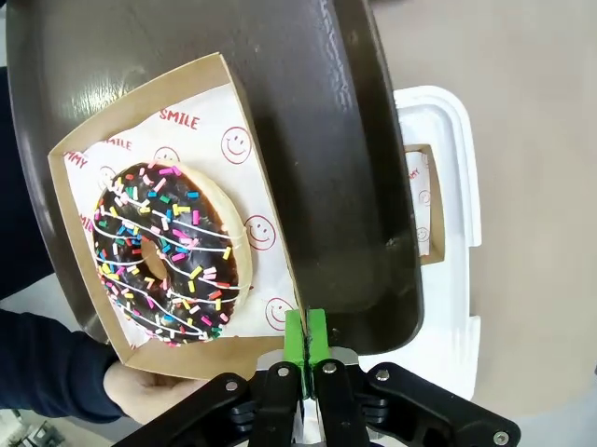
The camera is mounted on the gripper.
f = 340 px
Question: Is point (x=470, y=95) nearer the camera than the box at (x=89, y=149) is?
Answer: Nope.

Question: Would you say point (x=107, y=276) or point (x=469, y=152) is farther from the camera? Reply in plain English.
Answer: I'd go with point (x=469, y=152).

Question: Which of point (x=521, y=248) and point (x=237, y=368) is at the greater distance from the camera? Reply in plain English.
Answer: Farther: point (x=521, y=248)

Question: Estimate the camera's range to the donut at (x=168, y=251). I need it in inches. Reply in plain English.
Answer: It's 5.7 inches away.

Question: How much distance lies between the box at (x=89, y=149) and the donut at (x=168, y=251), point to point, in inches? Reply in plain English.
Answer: Roughly 3.2 inches in a straight line.

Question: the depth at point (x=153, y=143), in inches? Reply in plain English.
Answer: I'd say 6.0 inches.

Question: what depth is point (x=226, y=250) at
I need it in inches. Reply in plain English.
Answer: 5.6 inches from the camera.

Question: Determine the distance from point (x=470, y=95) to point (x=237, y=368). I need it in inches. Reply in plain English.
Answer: It's about 13.6 inches.

